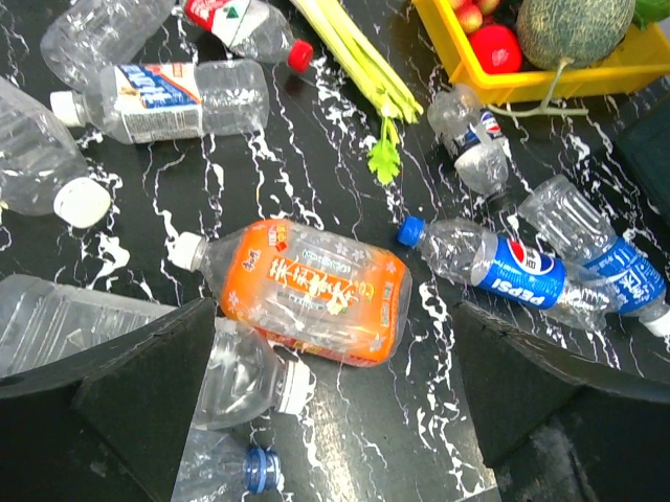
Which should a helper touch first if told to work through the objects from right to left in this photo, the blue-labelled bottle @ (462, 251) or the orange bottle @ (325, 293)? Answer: the blue-labelled bottle
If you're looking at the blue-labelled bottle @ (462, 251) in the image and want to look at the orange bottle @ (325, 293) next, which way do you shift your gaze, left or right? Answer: left
